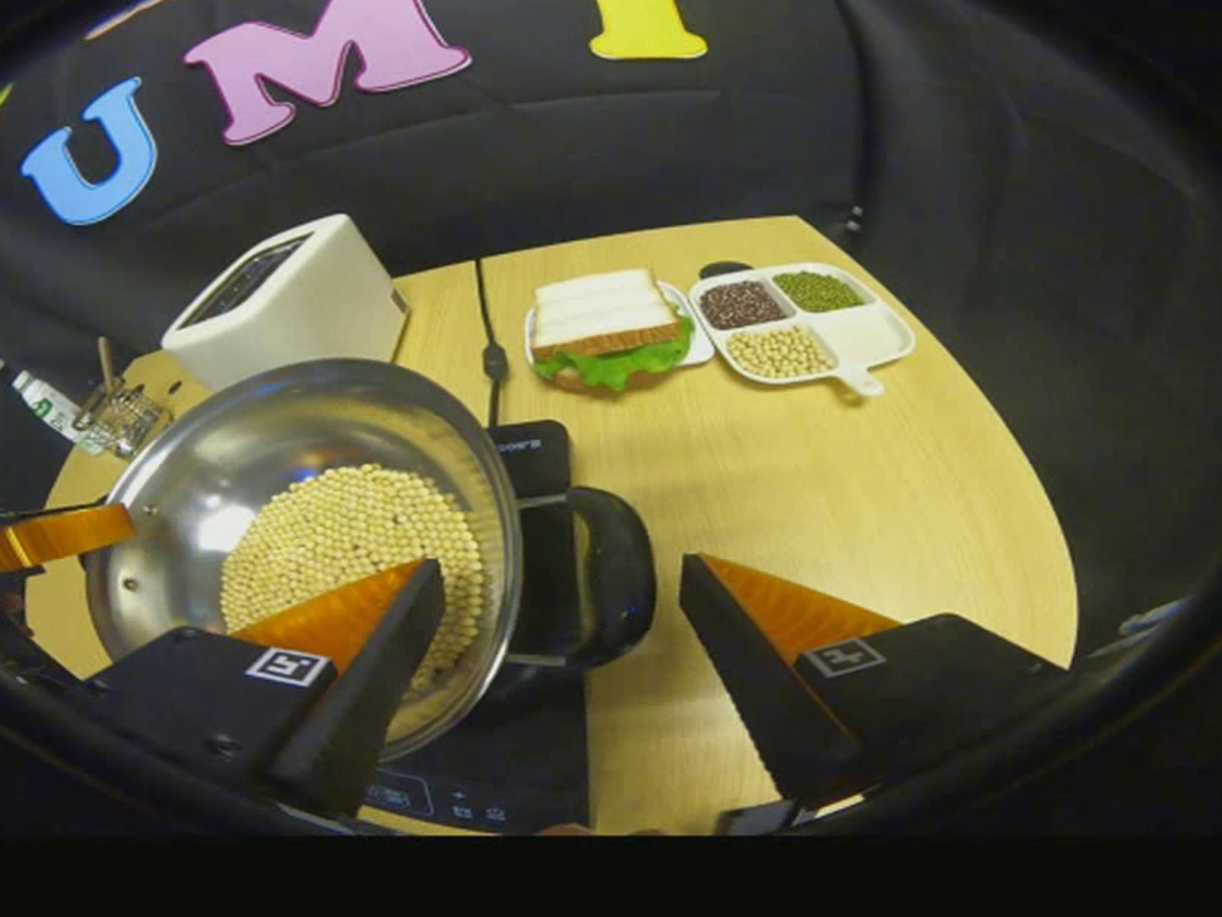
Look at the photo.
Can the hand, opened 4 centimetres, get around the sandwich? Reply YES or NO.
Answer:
NO
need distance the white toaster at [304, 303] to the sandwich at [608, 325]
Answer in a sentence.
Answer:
Measured point to point, the white toaster at [304, 303] and the sandwich at [608, 325] are 20.8 centimetres apart.
